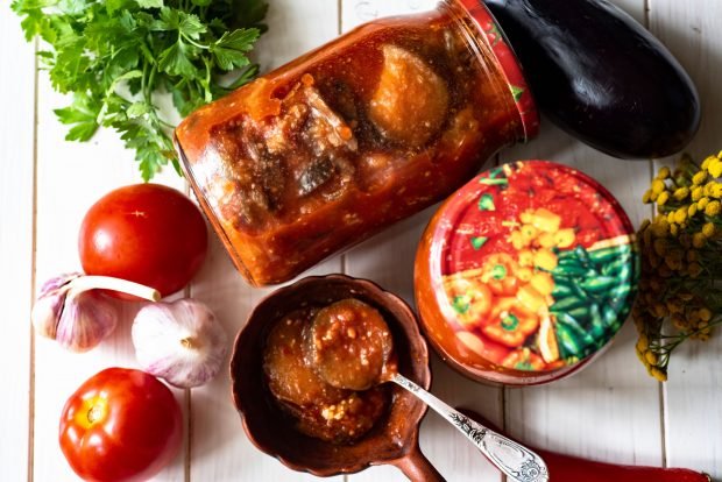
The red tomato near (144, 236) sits 629 mm from the camera.
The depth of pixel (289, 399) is 631 mm.
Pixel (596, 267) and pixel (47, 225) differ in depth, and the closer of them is pixel (596, 267).
